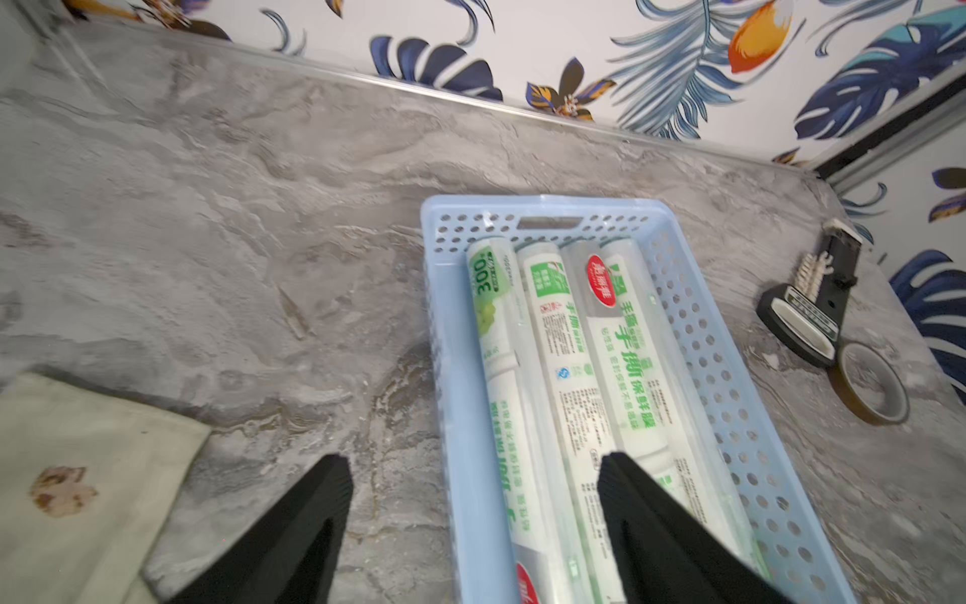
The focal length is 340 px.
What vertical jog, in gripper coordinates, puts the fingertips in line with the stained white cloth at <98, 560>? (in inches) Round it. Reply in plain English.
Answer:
The TCP, moving up or down in the end effector's frame to center on the stained white cloth at <98, 560>, needs to go 5 inches down.
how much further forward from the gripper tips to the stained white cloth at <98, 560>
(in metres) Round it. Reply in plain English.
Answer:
To be level with the stained white cloth at <98, 560>, the gripper must still advance 0.04 metres.
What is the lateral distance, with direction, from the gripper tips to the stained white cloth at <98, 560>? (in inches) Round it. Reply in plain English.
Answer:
For the fingers to line up with the stained white cloth at <98, 560>, the hand should shift 9 inches to the left.
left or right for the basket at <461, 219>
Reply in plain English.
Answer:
To reach the basket at <461, 219>, the hand has to go left.
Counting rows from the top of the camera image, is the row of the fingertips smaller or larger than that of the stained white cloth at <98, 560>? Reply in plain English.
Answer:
The row number is smaller for the fingertips.
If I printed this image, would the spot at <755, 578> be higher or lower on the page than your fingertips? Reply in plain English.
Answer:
In the image, the spot at <755, 578> appears lower than the fingertips.
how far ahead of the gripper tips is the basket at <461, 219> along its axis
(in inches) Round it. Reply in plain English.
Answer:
To be level with the basket at <461, 219>, the gripper must still advance 9 inches.
